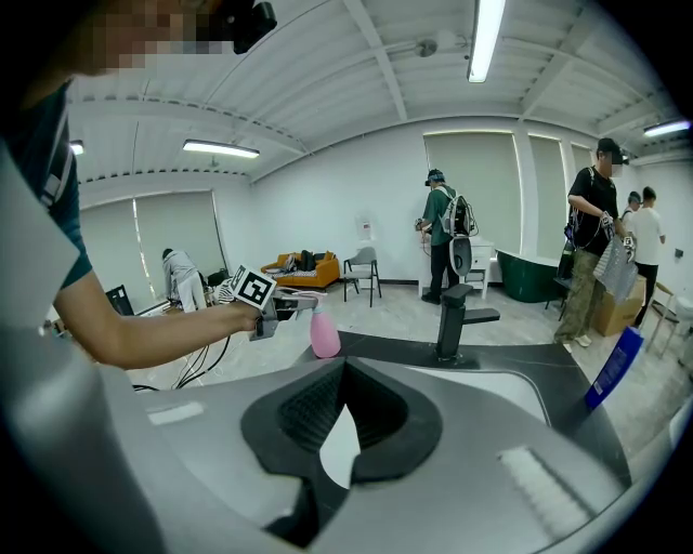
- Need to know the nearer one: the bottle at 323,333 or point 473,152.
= bottle at 323,333
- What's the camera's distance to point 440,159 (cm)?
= 208.2
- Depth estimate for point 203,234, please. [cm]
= 292.9
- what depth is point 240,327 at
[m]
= 0.298
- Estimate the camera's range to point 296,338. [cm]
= 180.2
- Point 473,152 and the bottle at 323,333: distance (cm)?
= 327.8
